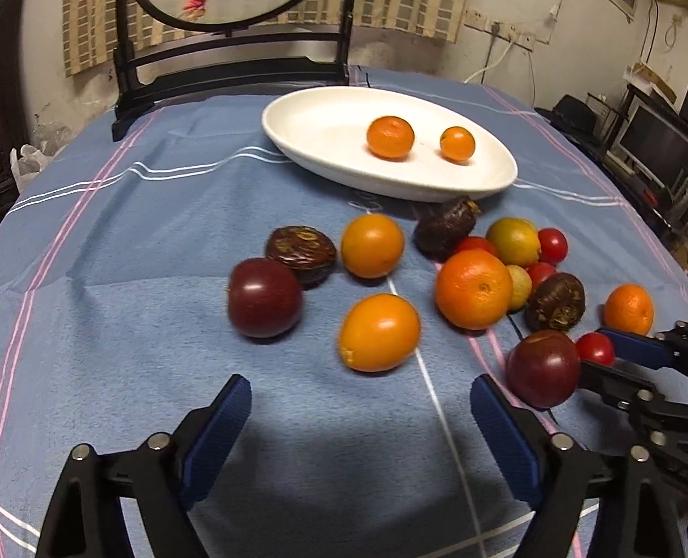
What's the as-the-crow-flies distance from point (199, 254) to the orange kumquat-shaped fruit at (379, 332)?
roughly 12.7 cm
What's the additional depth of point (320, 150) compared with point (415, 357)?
Point (320, 150) sits 12.3 cm further back.
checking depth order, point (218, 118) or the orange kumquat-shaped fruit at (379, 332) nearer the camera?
The orange kumquat-shaped fruit at (379, 332) is in front.
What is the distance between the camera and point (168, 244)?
18.5 cm.
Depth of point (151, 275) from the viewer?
16.7 cm.
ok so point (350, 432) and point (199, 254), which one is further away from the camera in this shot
Point (199, 254) is more distant.
